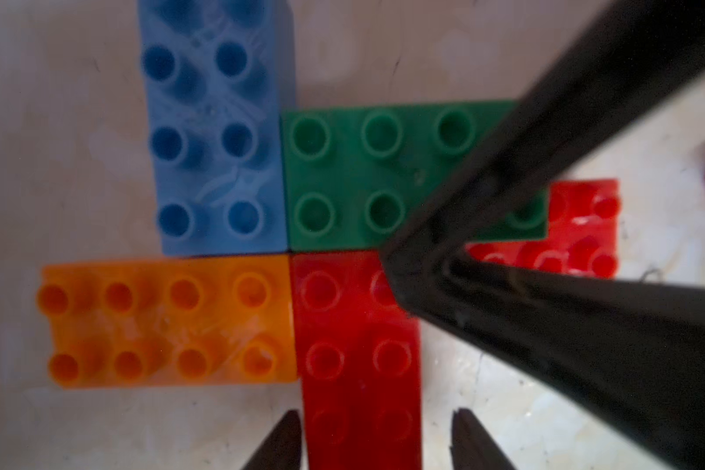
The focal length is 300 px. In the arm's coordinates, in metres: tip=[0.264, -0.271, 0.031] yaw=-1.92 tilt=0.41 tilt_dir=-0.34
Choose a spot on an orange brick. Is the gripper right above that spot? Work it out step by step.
Orange brick: pixel (154, 322)
Where the gripper would land: (376, 427)
Gap right in the picture ≈ -0.056 m
Gap up in the picture ≈ 0.037 m
Picture right, in the arm's axes = (cos(yaw), sin(yaw)) = (cos(-1.92), sin(-1.92)) = (-0.342, -0.940)
Picture up, in the arm's axes = (-sin(yaw), cos(yaw)) = (0.940, -0.342)
Move = gap right × picture right + gap up × picture up = -0.056 × (-0.342, -0.940) + 0.037 × (0.940, -0.342) = (0.054, 0.040) m
New position = tip + move = (0.264, -0.271) + (0.054, 0.040) = (0.318, -0.231) m
Length of the move = √(0.054² + 0.040²) = 0.067 m
Lined up (within 0.02 m)? 0.067 ≥ 0.02, so no
